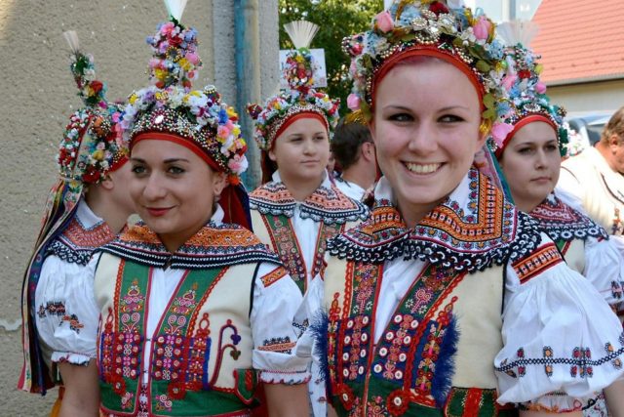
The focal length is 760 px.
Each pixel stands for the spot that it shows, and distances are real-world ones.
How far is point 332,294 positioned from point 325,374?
9.2 inches

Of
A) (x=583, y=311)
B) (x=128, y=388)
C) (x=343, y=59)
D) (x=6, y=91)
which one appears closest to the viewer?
(x=583, y=311)

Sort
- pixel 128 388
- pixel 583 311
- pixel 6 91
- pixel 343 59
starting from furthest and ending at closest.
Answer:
pixel 343 59, pixel 6 91, pixel 128 388, pixel 583 311

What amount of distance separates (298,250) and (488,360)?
104 inches

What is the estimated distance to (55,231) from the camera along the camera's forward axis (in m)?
3.56

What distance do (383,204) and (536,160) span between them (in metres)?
1.75

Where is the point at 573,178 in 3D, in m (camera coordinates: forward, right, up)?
(5.10, 1.77, 0.20)

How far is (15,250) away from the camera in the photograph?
4633 millimetres

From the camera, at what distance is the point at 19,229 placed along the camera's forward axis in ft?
15.3

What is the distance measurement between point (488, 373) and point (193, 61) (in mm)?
1886

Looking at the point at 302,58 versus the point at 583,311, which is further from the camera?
the point at 302,58

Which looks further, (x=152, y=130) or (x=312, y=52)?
(x=312, y=52)

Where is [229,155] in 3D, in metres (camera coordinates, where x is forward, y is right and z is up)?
(2.97, -0.32, 0.21)

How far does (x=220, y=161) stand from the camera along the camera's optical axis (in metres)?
2.95

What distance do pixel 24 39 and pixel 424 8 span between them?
340 cm

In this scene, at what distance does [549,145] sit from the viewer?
3807 millimetres

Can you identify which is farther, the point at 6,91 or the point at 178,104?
the point at 6,91

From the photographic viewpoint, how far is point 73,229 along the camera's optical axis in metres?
3.63

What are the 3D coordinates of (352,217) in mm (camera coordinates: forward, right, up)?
(4684, 251, -54)

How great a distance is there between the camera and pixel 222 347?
265 cm

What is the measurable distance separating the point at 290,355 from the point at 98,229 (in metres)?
1.44

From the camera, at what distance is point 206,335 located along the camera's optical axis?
8.68ft

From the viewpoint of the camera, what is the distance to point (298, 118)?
194 inches
